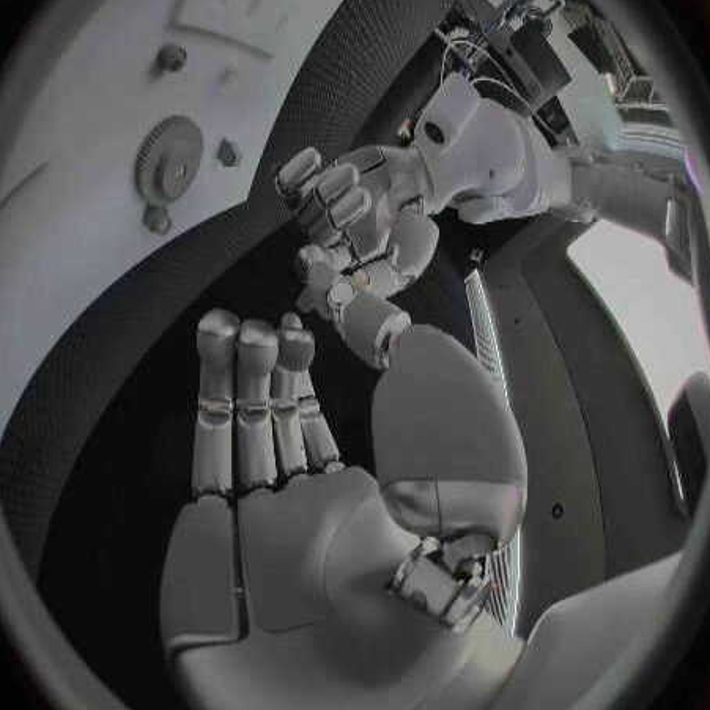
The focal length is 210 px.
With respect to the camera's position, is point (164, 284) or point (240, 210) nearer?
point (164, 284)

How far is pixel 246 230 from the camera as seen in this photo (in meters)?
0.32

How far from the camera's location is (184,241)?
7.12 inches

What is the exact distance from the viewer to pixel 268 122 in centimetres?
17.2

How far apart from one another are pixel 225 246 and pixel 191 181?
0.19 metres

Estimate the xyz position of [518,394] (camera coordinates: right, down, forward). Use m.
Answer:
(1.448, 0.286, 1.550)

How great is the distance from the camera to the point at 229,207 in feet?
0.73

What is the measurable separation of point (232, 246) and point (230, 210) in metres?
0.08

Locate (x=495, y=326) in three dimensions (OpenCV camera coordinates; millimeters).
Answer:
(1518, -235, 2007)

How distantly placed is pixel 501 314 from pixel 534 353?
578mm

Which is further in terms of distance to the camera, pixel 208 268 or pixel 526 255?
pixel 526 255

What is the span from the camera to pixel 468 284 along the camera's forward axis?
2581 mm

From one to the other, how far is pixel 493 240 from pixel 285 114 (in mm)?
2923

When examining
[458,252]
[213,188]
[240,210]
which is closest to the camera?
[213,188]

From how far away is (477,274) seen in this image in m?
2.48

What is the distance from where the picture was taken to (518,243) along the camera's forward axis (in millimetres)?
2033

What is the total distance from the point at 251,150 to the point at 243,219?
0.391 feet

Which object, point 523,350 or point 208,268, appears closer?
point 208,268

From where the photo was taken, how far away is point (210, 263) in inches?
10.62

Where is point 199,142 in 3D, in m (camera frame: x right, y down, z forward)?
(-0.118, -0.131, 0.102)

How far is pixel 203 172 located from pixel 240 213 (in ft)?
0.42

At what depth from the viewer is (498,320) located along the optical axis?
1996 mm

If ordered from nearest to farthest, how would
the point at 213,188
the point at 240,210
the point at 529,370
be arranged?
the point at 213,188, the point at 240,210, the point at 529,370
